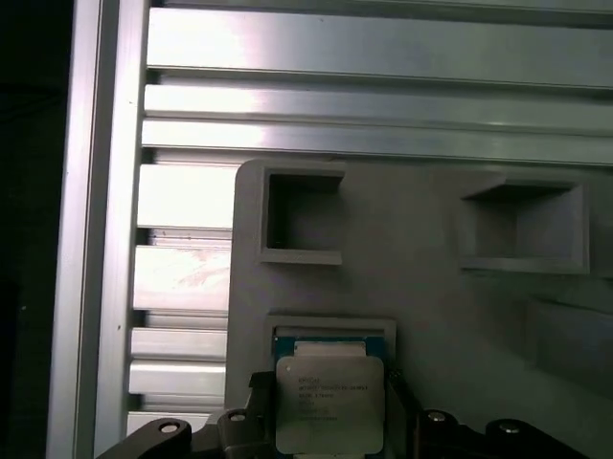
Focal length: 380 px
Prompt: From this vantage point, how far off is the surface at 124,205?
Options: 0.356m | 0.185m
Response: 0.185m

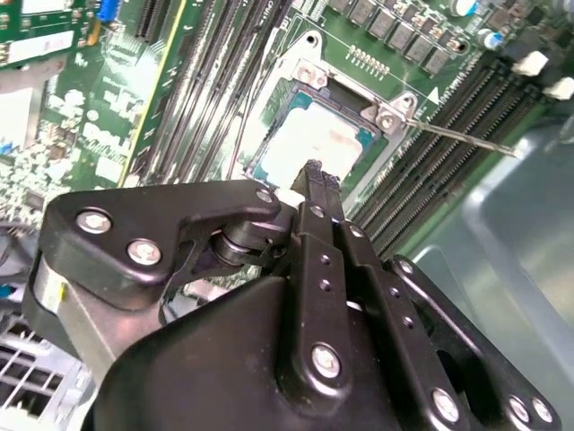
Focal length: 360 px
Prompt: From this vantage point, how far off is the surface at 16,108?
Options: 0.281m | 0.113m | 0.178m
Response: 0.178m

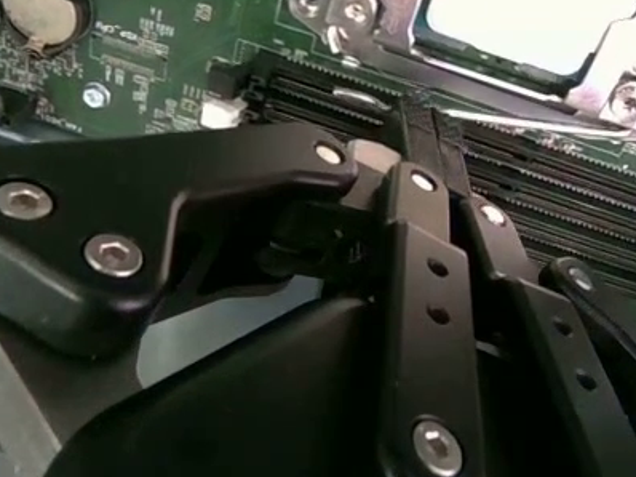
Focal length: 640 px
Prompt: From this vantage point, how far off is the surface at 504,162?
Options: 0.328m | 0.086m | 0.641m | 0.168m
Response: 0.168m

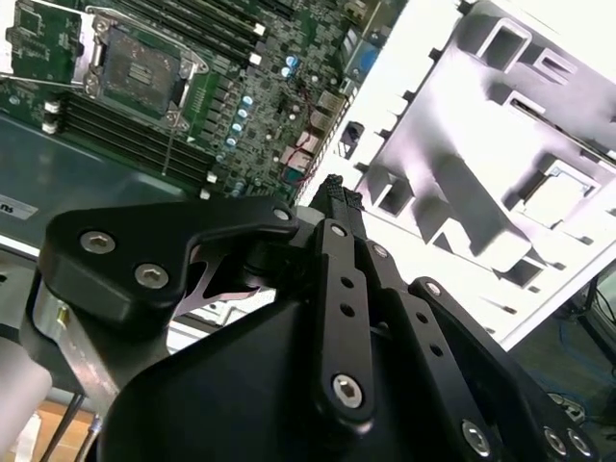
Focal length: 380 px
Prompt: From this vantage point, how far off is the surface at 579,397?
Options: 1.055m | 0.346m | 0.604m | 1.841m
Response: 1.841m

